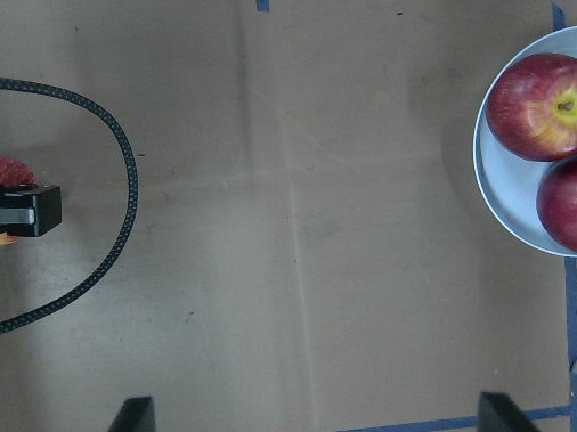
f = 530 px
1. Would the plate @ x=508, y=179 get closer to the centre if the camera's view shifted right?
yes
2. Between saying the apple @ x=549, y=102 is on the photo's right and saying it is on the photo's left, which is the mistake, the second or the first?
the second
